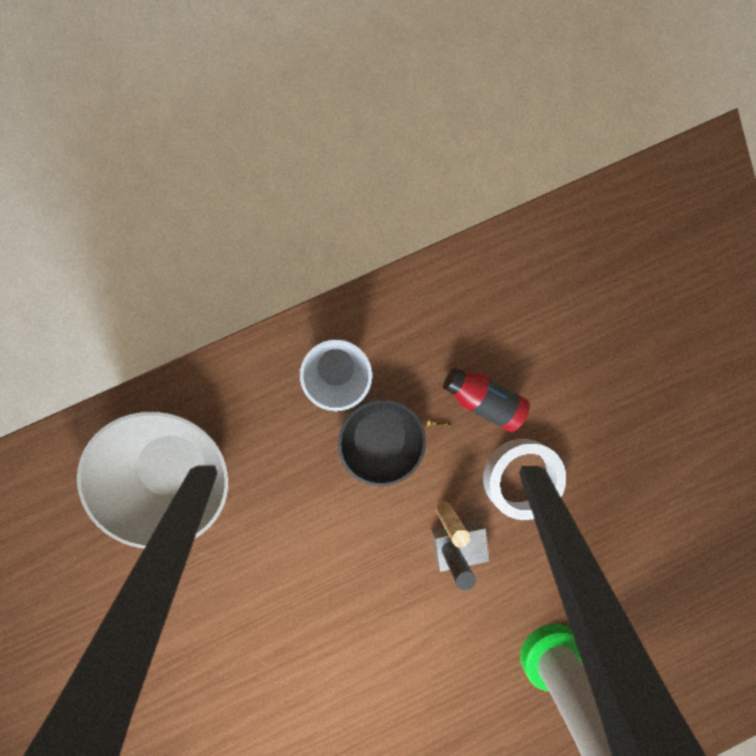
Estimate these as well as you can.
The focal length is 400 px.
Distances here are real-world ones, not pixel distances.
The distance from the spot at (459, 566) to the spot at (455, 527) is 4 centimeters.
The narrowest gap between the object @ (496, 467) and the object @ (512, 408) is 2 centimeters.
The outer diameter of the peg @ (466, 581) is 2 centimeters.
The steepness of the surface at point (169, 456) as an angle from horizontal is 0 degrees.
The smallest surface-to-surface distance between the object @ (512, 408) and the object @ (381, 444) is 5 centimeters.
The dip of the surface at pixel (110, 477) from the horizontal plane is 49 degrees.
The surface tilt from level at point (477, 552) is 0 degrees.
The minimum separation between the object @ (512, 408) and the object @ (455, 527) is 12 centimeters.
